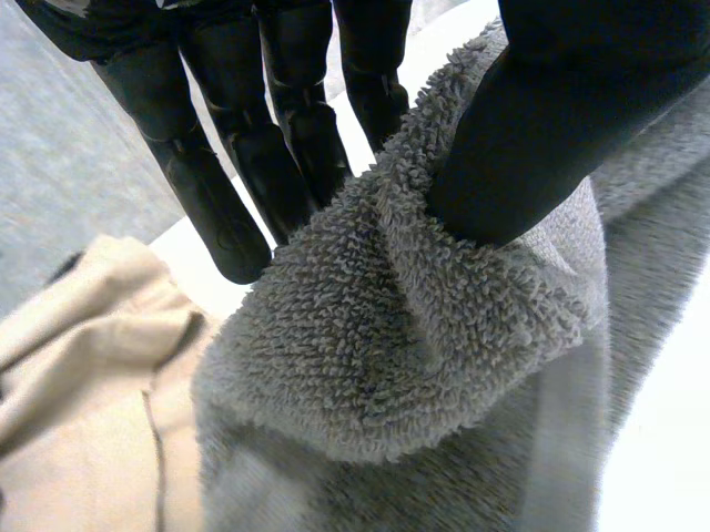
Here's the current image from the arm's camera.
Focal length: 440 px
Please tell me whether the spot at pixel (91, 137) or the spot at pixel (133, 502) is farther from the camera.
the spot at pixel (91, 137)
How far away does the spot at pixel (164, 471) sit from the point where this was shot? Answer in metres.
approximately 0.206 m
What is the distance between the camera and the spot at pixel (455, 37)? Answer in metres.
approximately 0.654 m
